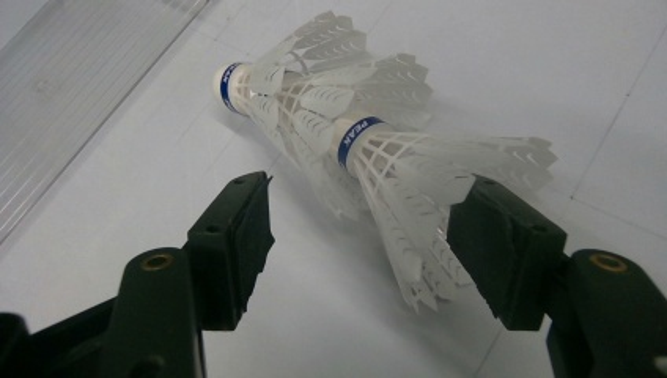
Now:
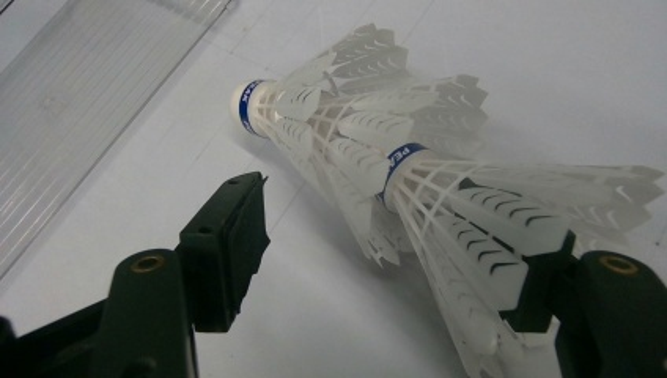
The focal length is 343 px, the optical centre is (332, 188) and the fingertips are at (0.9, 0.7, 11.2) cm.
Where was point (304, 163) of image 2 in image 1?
[273, 133]
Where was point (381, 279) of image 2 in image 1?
[343, 234]
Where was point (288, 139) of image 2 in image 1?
[261, 113]
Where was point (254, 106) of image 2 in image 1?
[233, 86]
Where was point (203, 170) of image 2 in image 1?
[189, 146]
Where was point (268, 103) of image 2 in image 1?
[245, 82]
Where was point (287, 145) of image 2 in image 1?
[260, 119]
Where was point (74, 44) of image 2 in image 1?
[66, 31]
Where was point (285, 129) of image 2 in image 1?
[258, 105]
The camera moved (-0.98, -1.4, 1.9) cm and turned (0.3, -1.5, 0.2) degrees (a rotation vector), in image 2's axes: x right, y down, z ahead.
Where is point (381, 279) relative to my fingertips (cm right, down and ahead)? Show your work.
Same point in image 1: (343, 234)
Lens distortion: small
Corrected for the turn = (343, 234) rotated by (-0.3, 1.5, -0.2) degrees = (352, 236)
Parallax in y = 236 - 279 = -43 px
Pixels from centre = 236 - 188 = 48 px
Depth = (focal length × move down - pixels from centre × move ahead) / parallax = (343 × (-1.4) - 48 × 1.9) / (-43) = (-480.2 - 91.2) / (-43) = -571.4 / (-43) = 13.3 cm
Right of the camera = (x - centre x) × depth / focal length = (381 - 332) × 13.3 / 343 = 1.9 cm
Down from the camera = (y - centre y) × depth / focal length = (279 - 188) × 13.3 / 343 = 3.5 cm
From the fingertips = (right, down, depth) - fingertips = (1.9, 3.5, 13.3) - (0.9, 0.7, 11.2) = (1.0, 2.8, 2.1) cm
Is that point where the fingertips would close? no
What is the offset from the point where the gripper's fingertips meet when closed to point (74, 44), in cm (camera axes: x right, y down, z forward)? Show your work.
Same point in image 1: (66, 31)
Lens distortion: small
Corrected for the turn = (66, 31) rotated by (-0.3, 1.5, -0.2) degrees = (80, 37)
Parallax in y = 37 - 44 = -7 px, too small to triangulate
Estimated depth ≈ 24.8 cm
Right of the camera ≈ -18.9 cm
Down from the camera ≈ -10.5 cm
From the fingertips = (right, down, depth) - fingertips = (-18.9, -10.5, 24.8) - (0.9, 0.7, 11.2) = (-19.8, -11.2, 13.6) cm
Is that point where the fingertips would close? no
